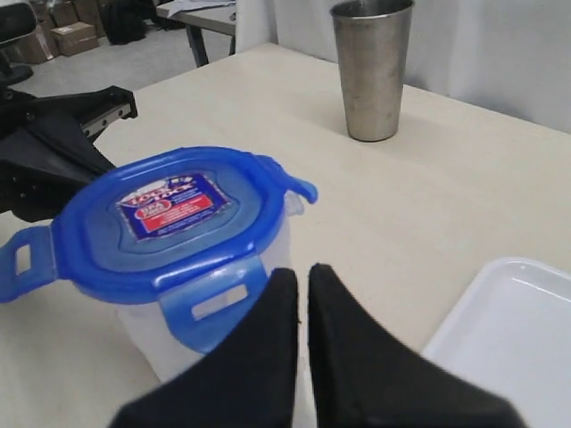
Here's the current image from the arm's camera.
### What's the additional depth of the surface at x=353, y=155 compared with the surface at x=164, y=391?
Around 46.3 cm.

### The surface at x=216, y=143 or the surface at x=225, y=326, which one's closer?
The surface at x=225, y=326.

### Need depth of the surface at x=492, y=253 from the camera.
Around 37.9 cm.

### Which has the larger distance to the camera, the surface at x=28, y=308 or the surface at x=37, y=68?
The surface at x=37, y=68.

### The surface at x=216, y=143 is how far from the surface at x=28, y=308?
Around 29.0 cm.

